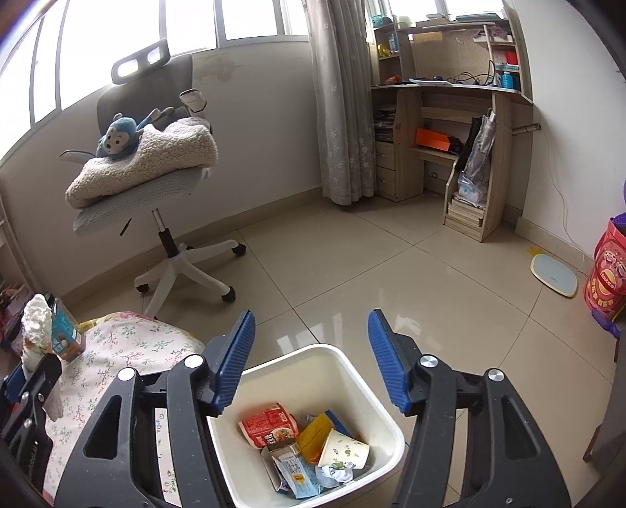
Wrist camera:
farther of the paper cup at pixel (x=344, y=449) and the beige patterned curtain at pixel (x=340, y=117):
The beige patterned curtain.
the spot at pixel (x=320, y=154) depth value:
129.1 cm.
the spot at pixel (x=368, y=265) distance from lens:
93.5 cm.
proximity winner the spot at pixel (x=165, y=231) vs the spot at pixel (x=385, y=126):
The spot at pixel (x=165, y=231).
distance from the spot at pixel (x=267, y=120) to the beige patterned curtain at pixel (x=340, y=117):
41.4 cm.
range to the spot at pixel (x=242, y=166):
123.8 cm.
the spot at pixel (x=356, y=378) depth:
29.5 cm.
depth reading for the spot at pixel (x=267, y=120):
118.1 cm.
